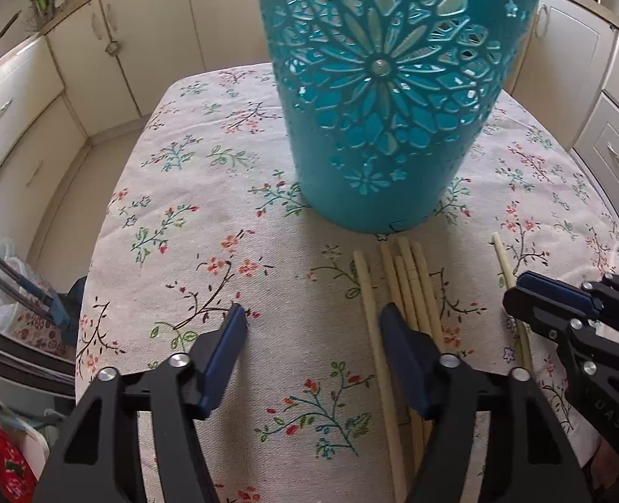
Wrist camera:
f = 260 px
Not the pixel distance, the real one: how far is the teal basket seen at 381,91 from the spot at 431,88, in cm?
The 3D distance between the teal basket seen at 381,91 and the spot at 431,88 comes to 1.7 centimeters.
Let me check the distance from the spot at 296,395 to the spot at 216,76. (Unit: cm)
Measured in 3D, the distance from the spot at 296,395 to the spot at 216,76 is 35.4 centimeters.
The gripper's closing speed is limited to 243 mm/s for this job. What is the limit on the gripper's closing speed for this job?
243 mm/s
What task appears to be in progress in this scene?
The gripper appears to be picking up thin sticks from the table, possibly to place them in the container.
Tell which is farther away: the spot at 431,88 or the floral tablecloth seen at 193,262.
Of the two, the spot at 431,88 and the floral tablecloth seen at 193,262, the farther is the floral tablecloth seen at 193,262.
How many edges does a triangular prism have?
Nine edges
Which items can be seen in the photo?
The photo shows a teal container, several thin wooden sticks, a table covered with a floral cloth, light-coloured cabinets and black gripper fingers.
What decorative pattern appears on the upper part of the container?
The container has a cut-out pattern of flowers and petals.
